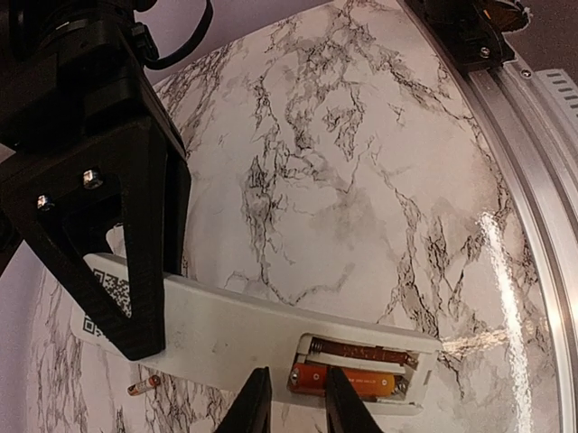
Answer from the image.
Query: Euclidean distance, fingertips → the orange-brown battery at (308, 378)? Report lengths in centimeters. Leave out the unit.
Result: 0.6
